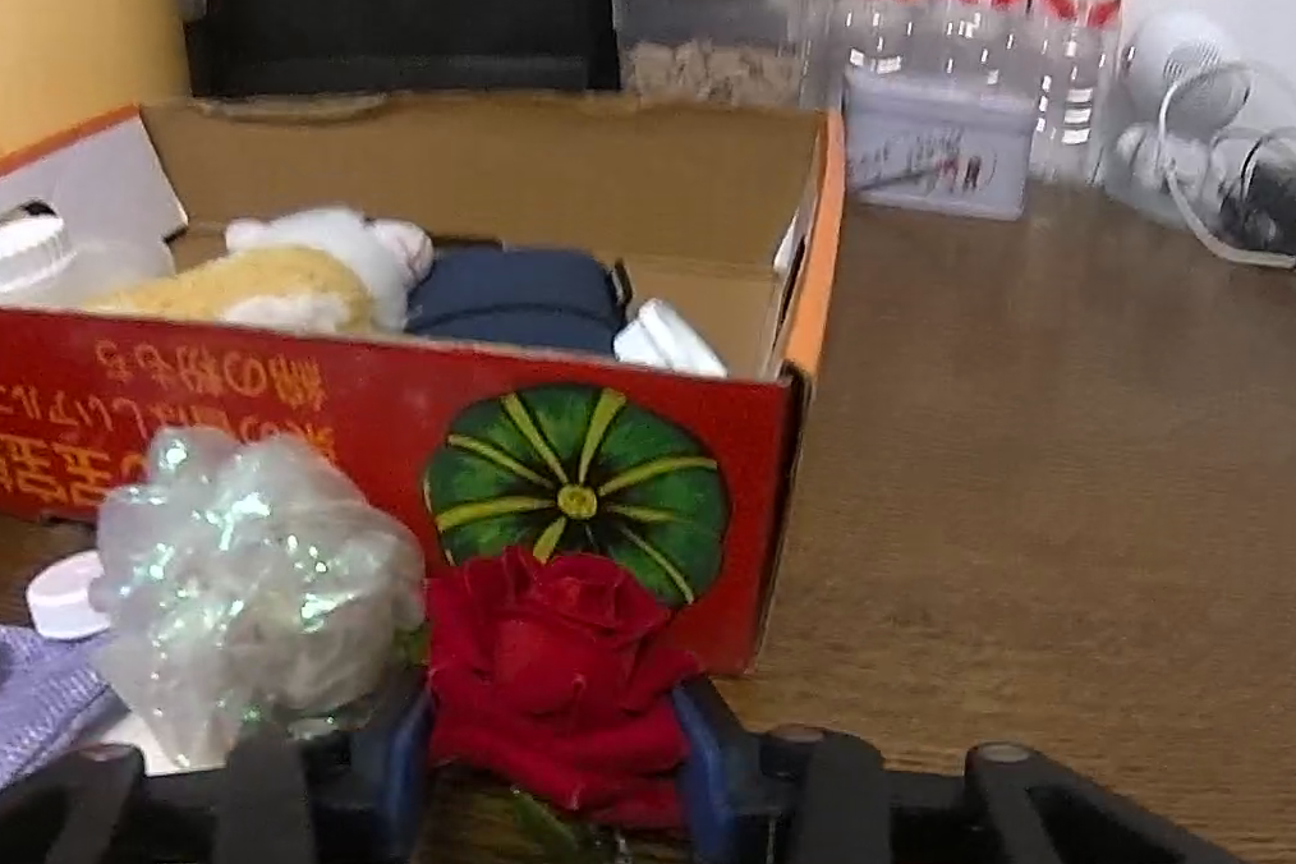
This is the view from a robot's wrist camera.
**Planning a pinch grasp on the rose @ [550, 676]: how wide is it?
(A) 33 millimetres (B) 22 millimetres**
(A) 33 millimetres

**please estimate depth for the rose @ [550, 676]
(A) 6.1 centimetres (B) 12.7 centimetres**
(B) 12.7 centimetres

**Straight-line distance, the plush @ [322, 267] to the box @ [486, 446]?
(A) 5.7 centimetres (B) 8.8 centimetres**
(B) 8.8 centimetres

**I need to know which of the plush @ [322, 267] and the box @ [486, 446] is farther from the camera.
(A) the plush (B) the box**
(A) the plush

